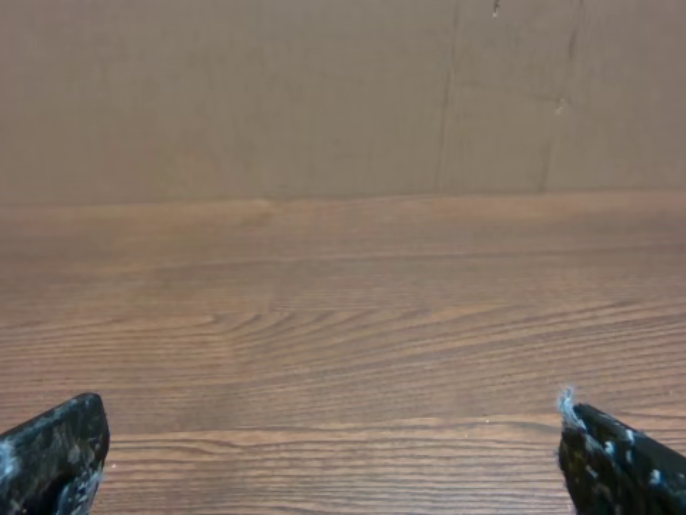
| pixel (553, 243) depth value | 50.4 centimeters. |
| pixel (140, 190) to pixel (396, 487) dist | 50.8 centimeters. |
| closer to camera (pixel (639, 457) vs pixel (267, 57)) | Pixel (639, 457). |
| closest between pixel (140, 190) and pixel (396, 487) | Pixel (396, 487). |
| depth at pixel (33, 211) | 59.3 centimeters. |
